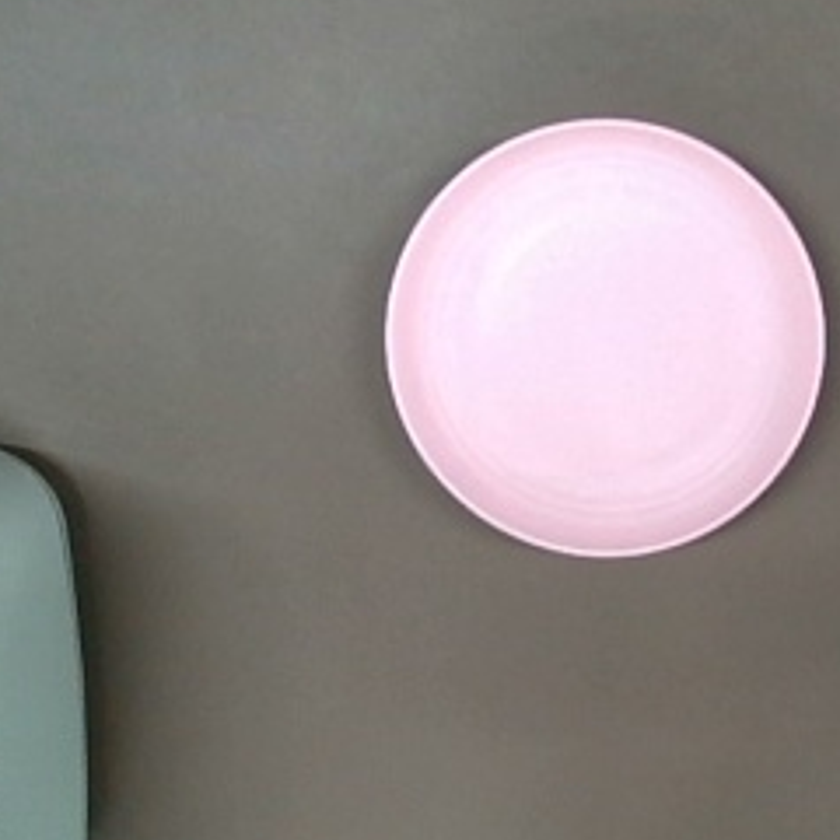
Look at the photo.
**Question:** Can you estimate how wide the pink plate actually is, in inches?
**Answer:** 7.8 inches

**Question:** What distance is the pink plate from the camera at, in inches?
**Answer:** 24.8 inches

